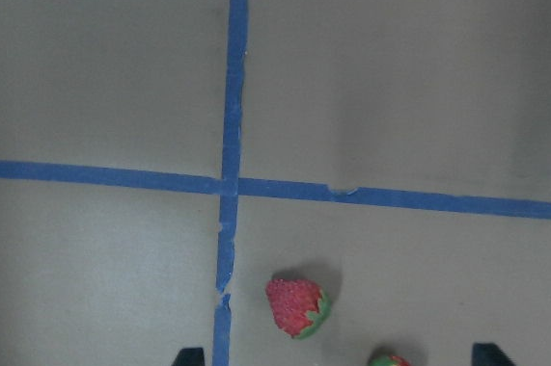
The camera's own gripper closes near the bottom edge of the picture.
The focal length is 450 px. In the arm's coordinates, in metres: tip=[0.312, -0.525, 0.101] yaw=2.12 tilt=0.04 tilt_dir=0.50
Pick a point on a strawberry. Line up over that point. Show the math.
Strawberry: at (298, 302)
Where the gripper would land: (324, 272)
Error right in the picture ≈ -0.014 m
Error up in the picture ≈ -0.008 m
Picture right, in the arm's axes = (cos(yaw), sin(yaw)) = (cos(2.12), sin(2.12)) = (-0.522, 0.853)
Picture up, in the arm's axes = (-sin(yaw), cos(yaw)) = (-0.853, -0.522)
Move = error right · picture right + error up · picture up = -0.014 · (-0.522, 0.853) + (-0.008) · (-0.853, -0.522) = (0.014, -0.008) m
Goal = tip + move = (0.312, -0.525) + (0.014, -0.008) = (0.326, -0.533) m
Distance to move = √(0.014² + (-0.008)²) = 0.016 m
Already lined up (within 0.02 m)? 0.016 < 0.02, so yes
